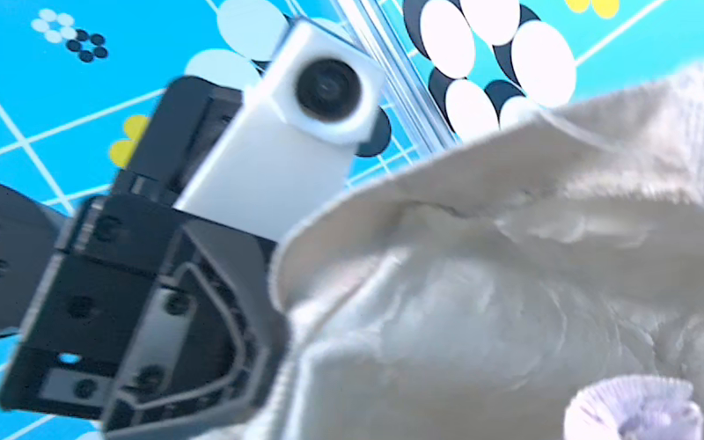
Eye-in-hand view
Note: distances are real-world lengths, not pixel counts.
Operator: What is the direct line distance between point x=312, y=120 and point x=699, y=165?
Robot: approx. 14.7 cm
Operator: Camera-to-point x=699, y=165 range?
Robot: approx. 8.7 cm
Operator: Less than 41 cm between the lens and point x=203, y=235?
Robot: yes
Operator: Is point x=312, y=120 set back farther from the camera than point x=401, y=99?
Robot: no
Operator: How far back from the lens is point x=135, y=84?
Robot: approx. 73.3 cm
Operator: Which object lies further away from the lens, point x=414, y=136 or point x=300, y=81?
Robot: point x=414, y=136
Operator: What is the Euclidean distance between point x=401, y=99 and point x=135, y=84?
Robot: approx. 28.2 cm
